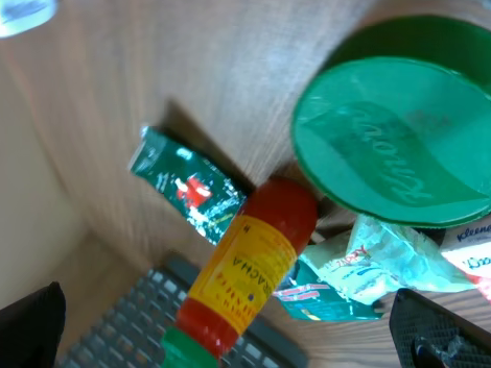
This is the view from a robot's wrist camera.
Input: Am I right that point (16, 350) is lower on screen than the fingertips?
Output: Yes.
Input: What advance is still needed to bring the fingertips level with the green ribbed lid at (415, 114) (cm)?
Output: The green ribbed lid at (415, 114) is 1.7 cm ahead.
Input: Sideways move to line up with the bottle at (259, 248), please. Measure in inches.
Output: 0.9 in to the right.
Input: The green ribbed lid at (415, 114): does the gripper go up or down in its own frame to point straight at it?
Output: To aim directly at the green ribbed lid at (415, 114), the end effector must shift, in its own frame, up.
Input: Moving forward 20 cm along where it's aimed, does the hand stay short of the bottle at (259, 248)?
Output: no
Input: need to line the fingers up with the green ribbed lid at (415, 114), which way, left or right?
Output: Right, no doubt.
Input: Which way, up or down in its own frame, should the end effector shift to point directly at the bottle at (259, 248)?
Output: In the gripper's own frame, pointing straight at the bottle at (259, 248) requires the gripper to move down.
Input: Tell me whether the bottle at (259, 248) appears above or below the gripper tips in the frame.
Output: In the frame, the bottle at (259, 248) is above the gripper tips.
